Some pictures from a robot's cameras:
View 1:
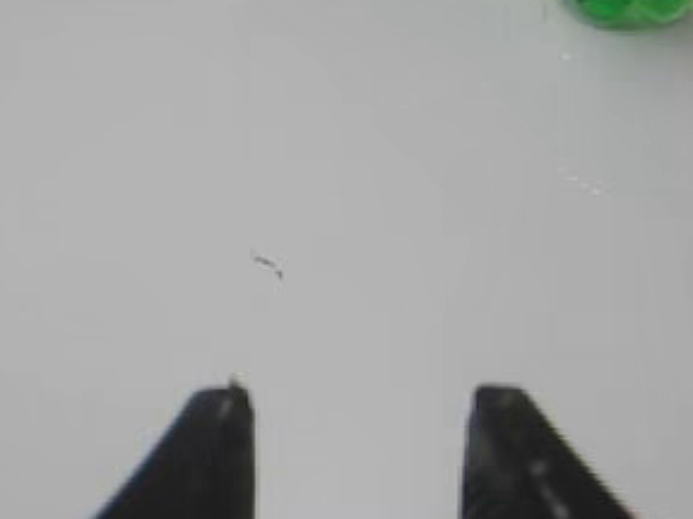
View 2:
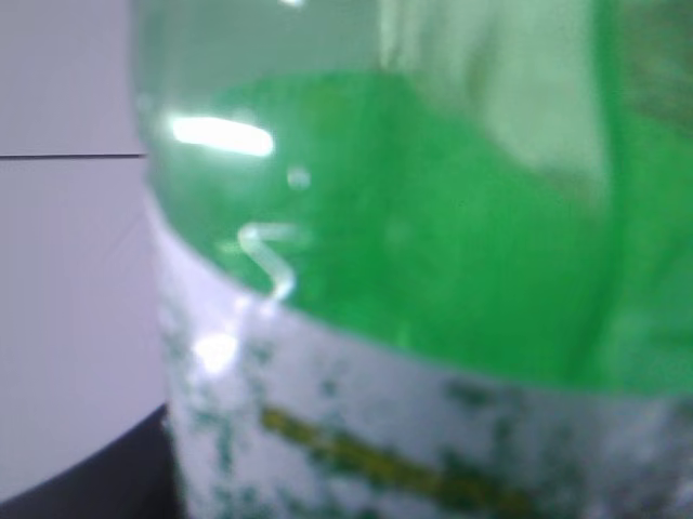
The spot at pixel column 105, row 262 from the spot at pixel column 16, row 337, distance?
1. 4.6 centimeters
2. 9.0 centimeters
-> 2.
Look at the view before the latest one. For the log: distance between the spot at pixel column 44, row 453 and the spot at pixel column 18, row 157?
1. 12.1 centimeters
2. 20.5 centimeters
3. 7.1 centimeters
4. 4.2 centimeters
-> 1.
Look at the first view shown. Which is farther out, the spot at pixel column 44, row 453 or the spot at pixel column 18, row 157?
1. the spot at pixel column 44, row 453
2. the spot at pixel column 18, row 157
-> 2.
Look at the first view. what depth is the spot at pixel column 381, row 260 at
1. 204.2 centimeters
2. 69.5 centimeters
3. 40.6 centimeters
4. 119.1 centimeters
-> 3.
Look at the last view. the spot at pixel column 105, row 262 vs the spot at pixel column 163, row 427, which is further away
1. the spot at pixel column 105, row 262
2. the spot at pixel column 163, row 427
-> 1.
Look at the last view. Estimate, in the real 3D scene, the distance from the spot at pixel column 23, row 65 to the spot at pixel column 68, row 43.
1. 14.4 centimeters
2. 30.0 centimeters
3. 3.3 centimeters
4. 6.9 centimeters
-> 3.
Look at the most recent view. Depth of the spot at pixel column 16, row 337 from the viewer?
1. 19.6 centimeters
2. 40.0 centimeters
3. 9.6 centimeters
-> 2.
